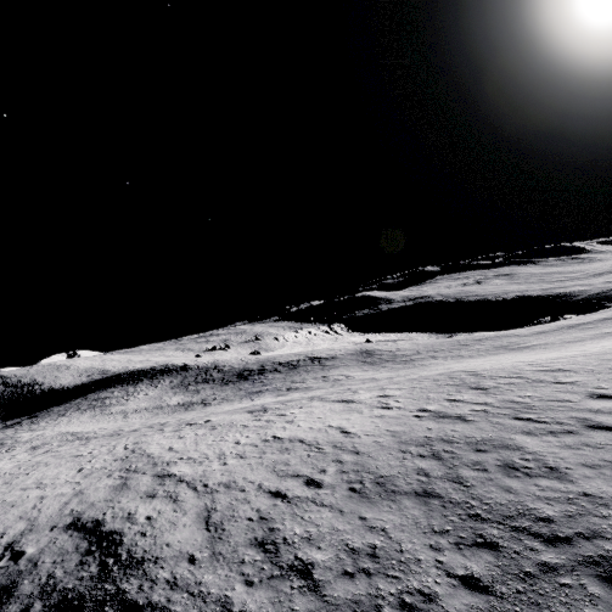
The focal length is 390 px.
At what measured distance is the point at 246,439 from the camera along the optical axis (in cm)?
1662

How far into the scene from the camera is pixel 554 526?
739cm

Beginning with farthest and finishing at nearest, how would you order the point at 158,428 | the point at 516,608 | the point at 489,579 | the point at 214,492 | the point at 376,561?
the point at 158,428, the point at 214,492, the point at 376,561, the point at 489,579, the point at 516,608

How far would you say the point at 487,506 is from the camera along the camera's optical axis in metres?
8.48

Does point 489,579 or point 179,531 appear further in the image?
point 179,531

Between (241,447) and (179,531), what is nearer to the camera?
(179,531)

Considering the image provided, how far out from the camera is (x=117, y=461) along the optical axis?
56.4ft

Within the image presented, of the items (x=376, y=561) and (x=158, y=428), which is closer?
(x=376, y=561)

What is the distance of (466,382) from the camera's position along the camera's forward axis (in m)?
19.9

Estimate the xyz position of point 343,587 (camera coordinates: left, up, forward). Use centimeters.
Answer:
(-72, -518, 710)

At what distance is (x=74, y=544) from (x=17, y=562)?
4.02ft

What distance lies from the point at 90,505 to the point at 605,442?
50.1 ft

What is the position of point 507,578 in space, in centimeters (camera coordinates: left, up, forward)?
(-351, -474, 646)

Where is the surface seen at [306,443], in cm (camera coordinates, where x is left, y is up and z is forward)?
(-7, -516, 1450)

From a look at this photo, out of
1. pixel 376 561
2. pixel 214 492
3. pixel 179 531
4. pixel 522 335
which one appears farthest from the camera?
pixel 522 335

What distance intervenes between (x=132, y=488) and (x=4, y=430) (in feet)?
211

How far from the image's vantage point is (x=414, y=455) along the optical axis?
11672 millimetres

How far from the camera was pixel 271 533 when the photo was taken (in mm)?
9215

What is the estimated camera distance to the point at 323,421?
17.1 m

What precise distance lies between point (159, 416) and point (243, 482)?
138ft

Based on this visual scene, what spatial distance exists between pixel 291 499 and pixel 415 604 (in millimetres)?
4738

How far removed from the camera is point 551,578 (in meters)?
6.23

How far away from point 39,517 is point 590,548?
1456cm
